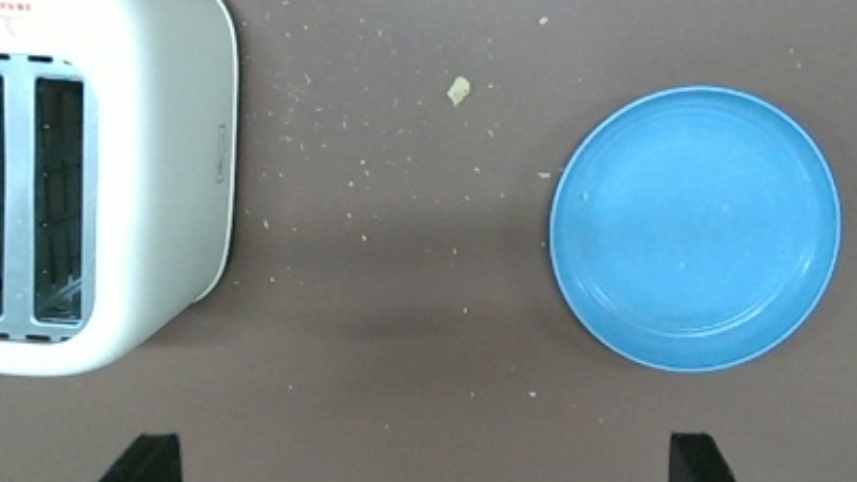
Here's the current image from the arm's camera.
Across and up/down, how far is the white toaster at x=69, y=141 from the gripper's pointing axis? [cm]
In the gripper frame, pointing the fingers straight at the white toaster at x=69, y=141 calls for a shift of 21.2cm to the left and 3.6cm up.

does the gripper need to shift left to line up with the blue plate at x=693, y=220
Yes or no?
No.

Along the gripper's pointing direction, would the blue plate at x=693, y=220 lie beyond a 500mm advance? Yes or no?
No.

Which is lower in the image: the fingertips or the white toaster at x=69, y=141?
In the image, the fingertips appear lower than the white toaster at x=69, y=141.

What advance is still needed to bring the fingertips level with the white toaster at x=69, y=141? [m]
The forward distance from the fingertips along the gripper's pointing direction to the white toaster at x=69, y=141 is 0.283m.

